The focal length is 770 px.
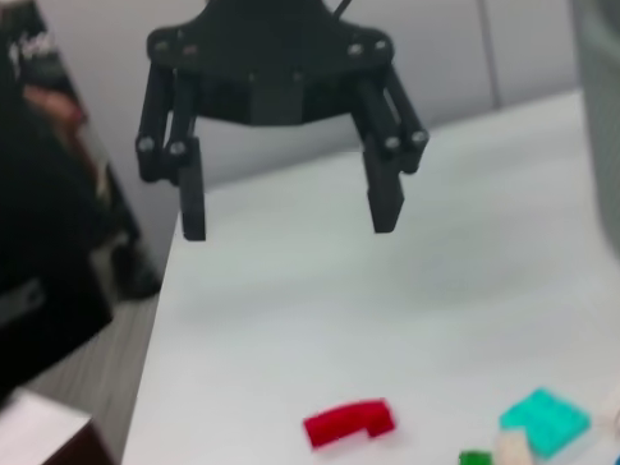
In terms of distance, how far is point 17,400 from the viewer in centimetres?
80.1

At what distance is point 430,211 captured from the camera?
625 millimetres

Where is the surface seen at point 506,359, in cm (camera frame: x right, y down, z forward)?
(11.3, 7.3, 44.2)

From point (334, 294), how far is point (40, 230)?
1.077 feet

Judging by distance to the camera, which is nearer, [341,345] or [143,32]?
[341,345]

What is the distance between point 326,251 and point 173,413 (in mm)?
191

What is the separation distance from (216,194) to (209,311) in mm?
222

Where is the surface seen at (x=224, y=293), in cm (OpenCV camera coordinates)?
(-6.6, 4.7, 59.8)

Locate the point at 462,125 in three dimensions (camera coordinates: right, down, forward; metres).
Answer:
(0.149, -0.105, 0.763)

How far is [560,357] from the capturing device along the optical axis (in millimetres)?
431

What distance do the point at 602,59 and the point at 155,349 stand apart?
34.8cm

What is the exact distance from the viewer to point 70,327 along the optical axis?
795 millimetres

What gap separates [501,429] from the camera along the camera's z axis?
386 mm

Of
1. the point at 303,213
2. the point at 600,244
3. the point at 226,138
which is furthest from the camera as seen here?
the point at 226,138

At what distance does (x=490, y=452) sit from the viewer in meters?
0.372

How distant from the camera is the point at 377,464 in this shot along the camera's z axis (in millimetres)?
398

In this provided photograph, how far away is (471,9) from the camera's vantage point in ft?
2.430

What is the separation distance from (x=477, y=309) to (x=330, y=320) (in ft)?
0.328

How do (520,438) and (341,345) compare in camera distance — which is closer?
(520,438)

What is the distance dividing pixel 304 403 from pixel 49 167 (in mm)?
393

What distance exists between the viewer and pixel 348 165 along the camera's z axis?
75.2 centimetres

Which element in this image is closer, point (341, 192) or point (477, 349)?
point (477, 349)

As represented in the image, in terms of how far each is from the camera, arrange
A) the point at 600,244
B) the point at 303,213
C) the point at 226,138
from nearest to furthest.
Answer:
1. the point at 600,244
2. the point at 303,213
3. the point at 226,138
